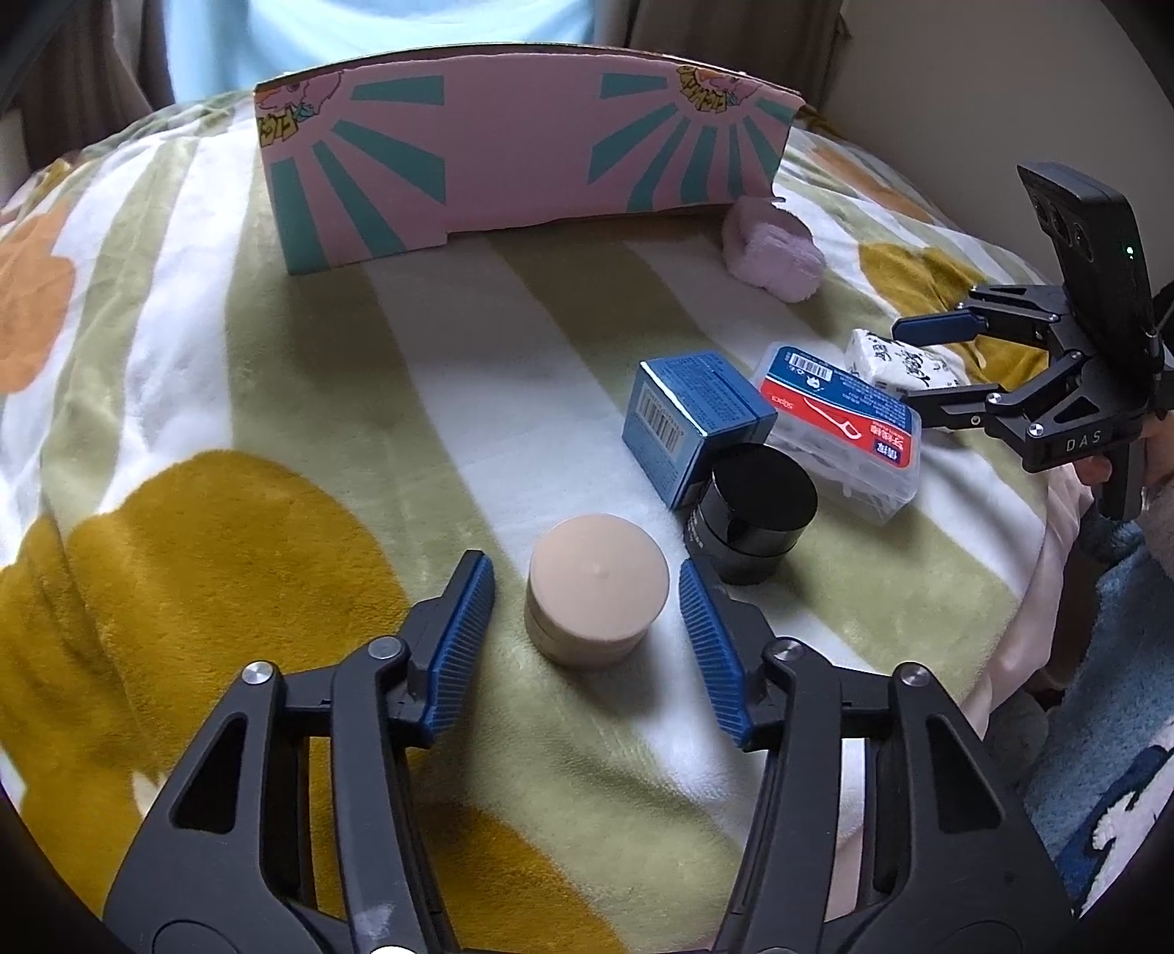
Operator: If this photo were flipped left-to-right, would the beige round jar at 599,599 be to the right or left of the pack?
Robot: Right
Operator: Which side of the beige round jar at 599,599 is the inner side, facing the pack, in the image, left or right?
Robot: Right
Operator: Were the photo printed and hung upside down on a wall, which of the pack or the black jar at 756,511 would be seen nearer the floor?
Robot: The pack
